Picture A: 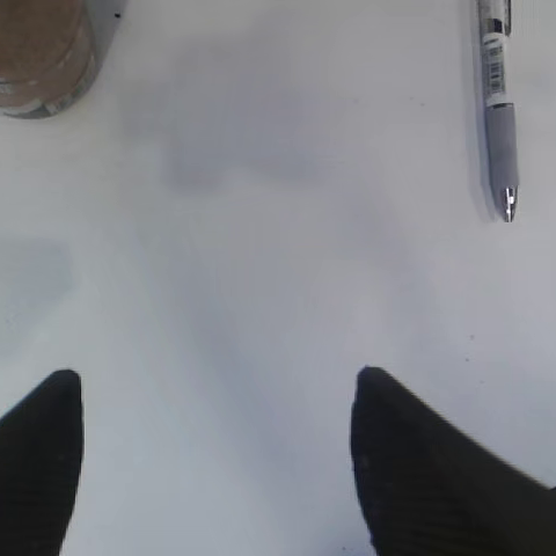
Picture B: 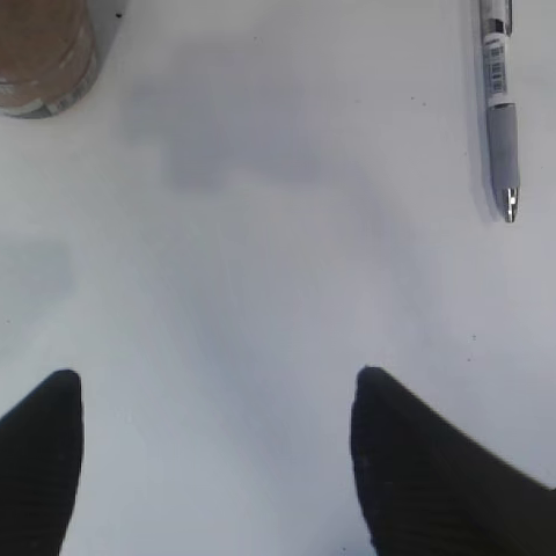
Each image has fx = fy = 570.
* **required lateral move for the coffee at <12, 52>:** left
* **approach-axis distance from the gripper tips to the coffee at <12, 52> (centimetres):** 9.0
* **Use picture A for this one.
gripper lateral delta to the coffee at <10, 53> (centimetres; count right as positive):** -6.5
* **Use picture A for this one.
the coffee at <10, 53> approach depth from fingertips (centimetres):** 9.1
